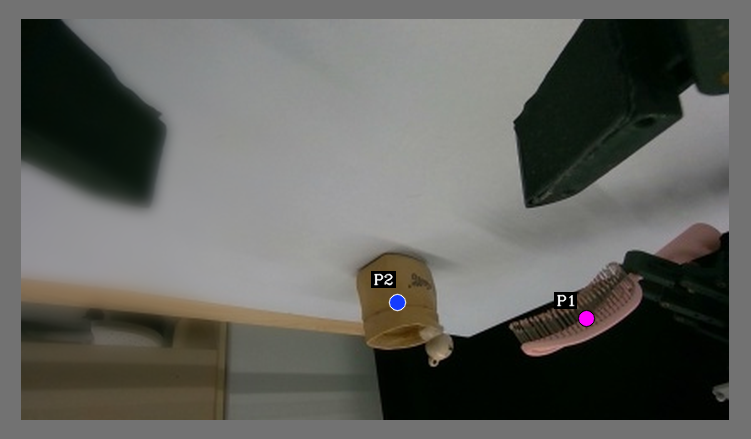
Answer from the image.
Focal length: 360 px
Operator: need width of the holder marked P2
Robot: 7.8 cm.
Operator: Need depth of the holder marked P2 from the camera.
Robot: 33.9 cm.
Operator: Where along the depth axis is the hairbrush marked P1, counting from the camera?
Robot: 30.9 cm.
